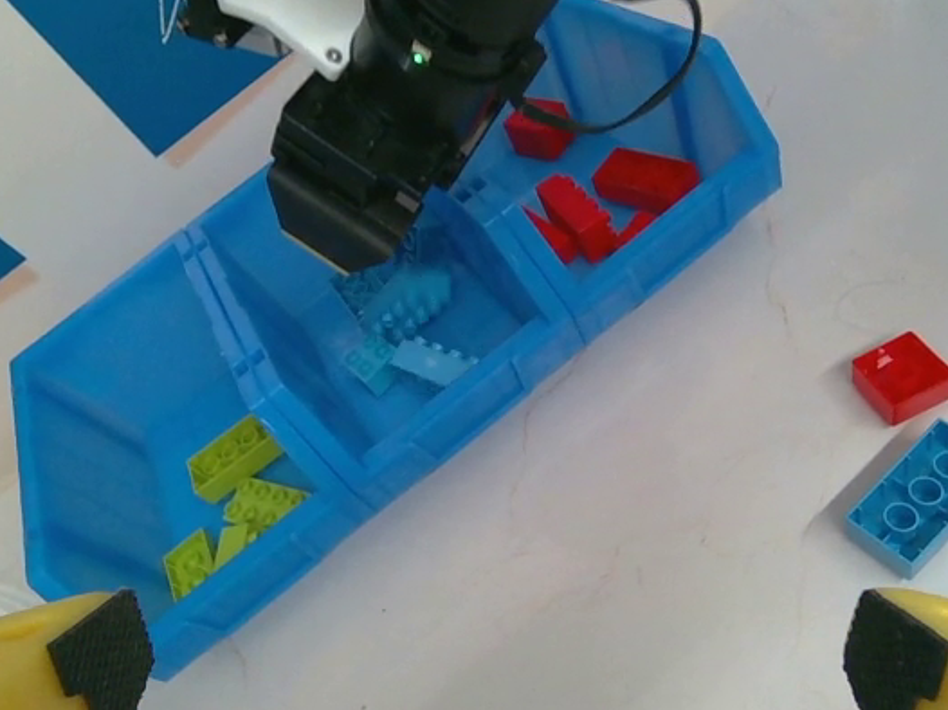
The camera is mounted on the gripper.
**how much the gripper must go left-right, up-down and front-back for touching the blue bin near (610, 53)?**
80 mm to the right, 55 mm up and 436 mm forward.

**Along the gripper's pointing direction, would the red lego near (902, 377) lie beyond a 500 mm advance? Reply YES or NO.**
NO.

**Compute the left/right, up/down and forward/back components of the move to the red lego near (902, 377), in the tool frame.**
193 mm to the right, 76 mm down and 225 mm forward.

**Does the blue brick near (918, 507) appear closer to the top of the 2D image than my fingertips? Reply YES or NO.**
YES.

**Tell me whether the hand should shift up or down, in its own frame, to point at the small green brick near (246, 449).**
Down.

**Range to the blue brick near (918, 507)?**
298 mm.

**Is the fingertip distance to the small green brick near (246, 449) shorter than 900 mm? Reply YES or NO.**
YES.

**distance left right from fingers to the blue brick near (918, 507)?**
183 mm to the right.

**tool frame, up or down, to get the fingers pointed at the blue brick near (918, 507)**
Down.

